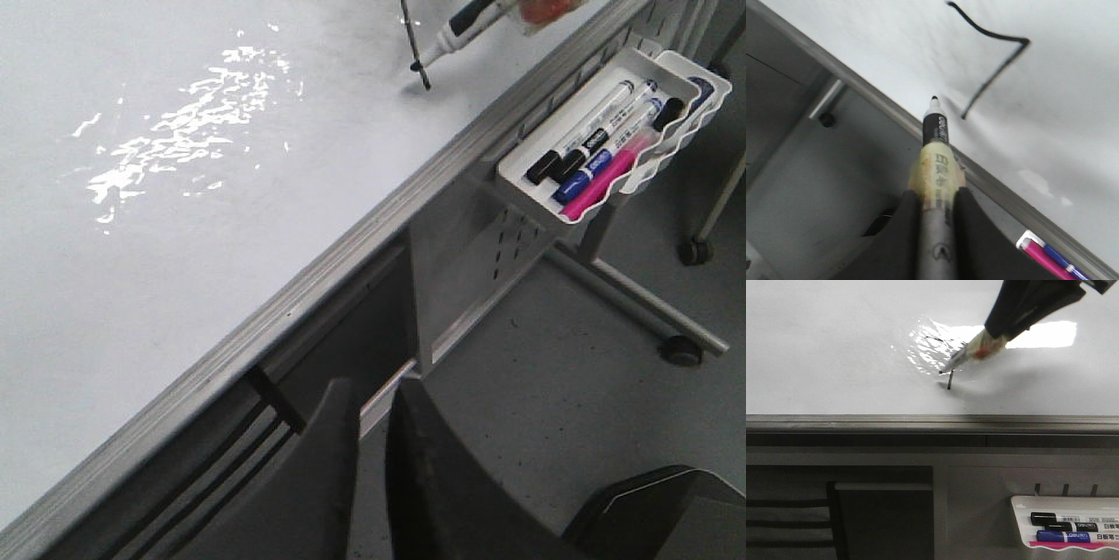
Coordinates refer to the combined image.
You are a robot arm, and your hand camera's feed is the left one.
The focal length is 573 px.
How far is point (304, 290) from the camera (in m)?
0.297
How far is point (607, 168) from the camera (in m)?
0.500
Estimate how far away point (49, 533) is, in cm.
25.1
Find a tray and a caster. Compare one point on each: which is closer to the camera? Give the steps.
Tray: at (634, 53), depth ≈ 54.1 cm
Caster: at (682, 351), depth ≈ 105.6 cm
Depths: 54.1 < 105.6
Closer to the camera: tray
